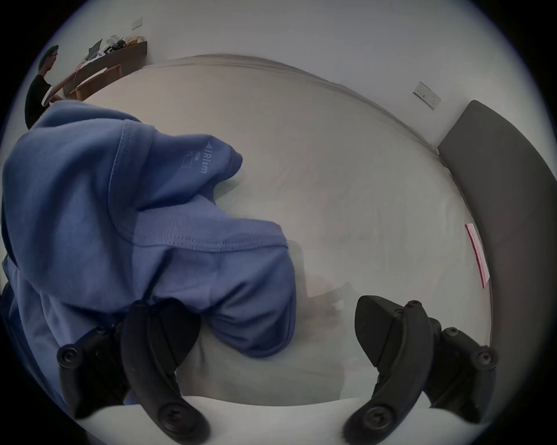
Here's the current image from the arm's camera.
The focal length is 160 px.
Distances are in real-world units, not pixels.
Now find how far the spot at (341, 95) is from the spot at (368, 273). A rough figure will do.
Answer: 67 cm
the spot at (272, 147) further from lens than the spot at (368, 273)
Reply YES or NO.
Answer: YES
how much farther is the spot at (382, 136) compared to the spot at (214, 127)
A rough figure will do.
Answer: 15 cm
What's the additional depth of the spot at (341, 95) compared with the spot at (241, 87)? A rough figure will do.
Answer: 18 cm
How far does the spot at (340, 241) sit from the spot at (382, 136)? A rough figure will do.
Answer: 40 cm
